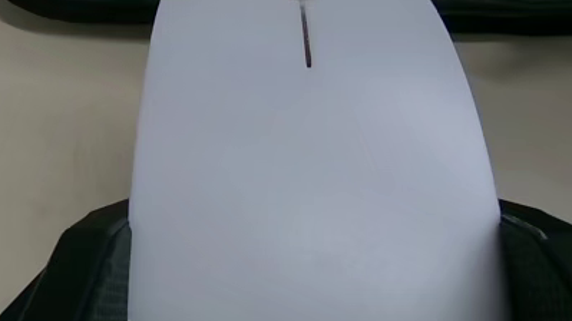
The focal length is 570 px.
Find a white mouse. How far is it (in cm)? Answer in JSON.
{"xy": [318, 305], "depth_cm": 7.5}
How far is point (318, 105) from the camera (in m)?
0.090
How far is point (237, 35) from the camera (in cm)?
10.1
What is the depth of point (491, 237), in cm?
8.1
